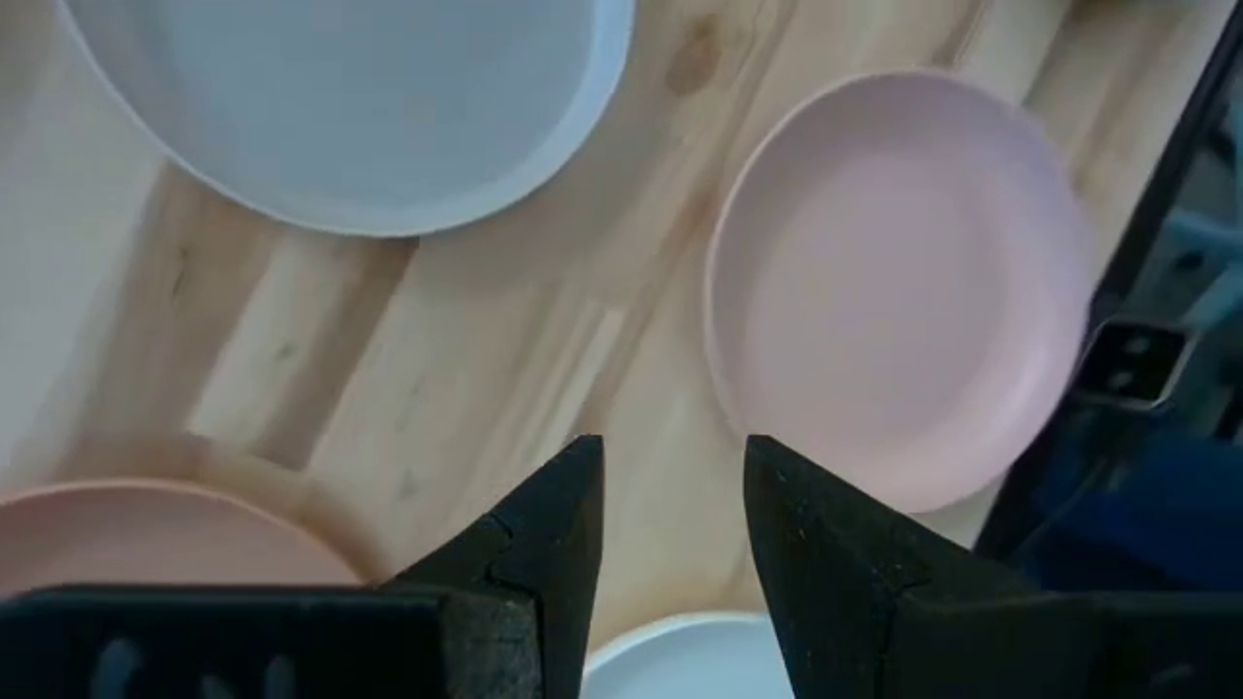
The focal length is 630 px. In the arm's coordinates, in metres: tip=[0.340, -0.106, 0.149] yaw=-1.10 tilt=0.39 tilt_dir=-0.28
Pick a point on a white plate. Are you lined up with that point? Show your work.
White plate: at (377, 117)
Where the gripper would land: (548, 375)
Offset right in the image ≈ -0.064 m
Offset up in the image ≈ 0.101 m
Image right, in the arm's axes = (cos(yaw), sin(yaw)) = (cos(-1.10), sin(-1.10)) = (0.454, -0.891)
Image up, in the arm's axes = (-sin(yaw), cos(yaw)) = (0.891, 0.454)
Move = offset right * image right + offset up * image up = -0.064 * (0.454, -0.891) + 0.101 * (0.891, 0.454) = (0.061, 0.103) m
New position = tip + move = (0.340, -0.106) + (0.061, 0.103) = (0.401, -0.003) m
Length of the move = sqrt(0.061^2 + 0.103^2) = 0.120 m
Lined up (within 0.02 m)? 0.120 >= 0.02, so no
